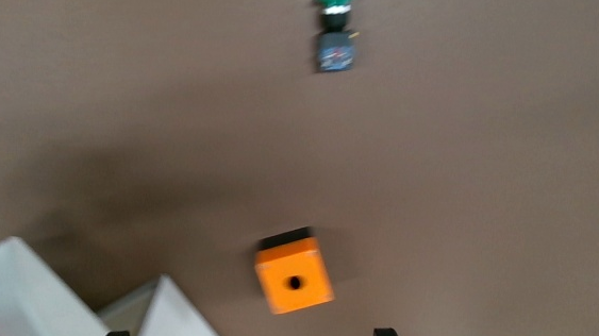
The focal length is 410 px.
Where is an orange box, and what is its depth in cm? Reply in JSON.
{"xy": [290, 267], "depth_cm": 49.8}
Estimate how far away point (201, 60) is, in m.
0.47
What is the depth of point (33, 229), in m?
0.54
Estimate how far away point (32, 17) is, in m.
0.45
